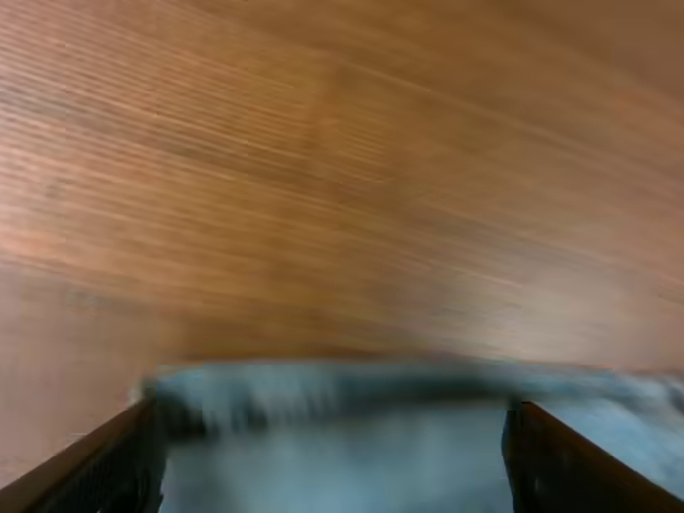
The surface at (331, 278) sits 179 millimetres from the camera.
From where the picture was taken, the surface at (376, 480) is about 183 millimetres away.
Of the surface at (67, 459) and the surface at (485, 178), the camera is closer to the surface at (67, 459).
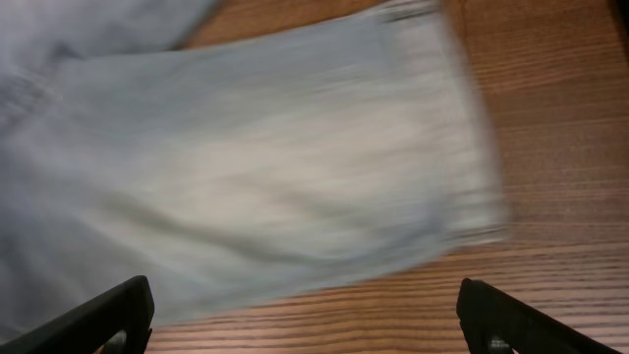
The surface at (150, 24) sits 291 millimetres from the camera.
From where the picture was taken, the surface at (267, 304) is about 270 millimetres away.
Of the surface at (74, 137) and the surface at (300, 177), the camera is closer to the surface at (300, 177).
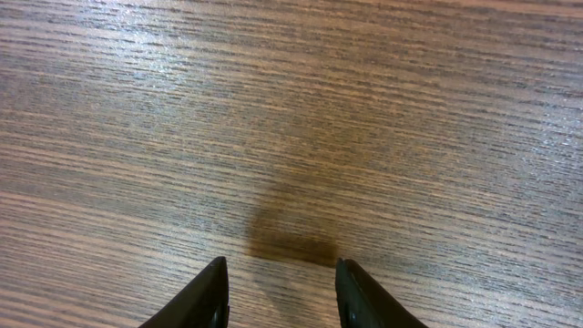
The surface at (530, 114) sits 85 millimetres from the camera.
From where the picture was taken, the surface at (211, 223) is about 107 millimetres away.
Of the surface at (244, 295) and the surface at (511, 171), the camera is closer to the surface at (511, 171).
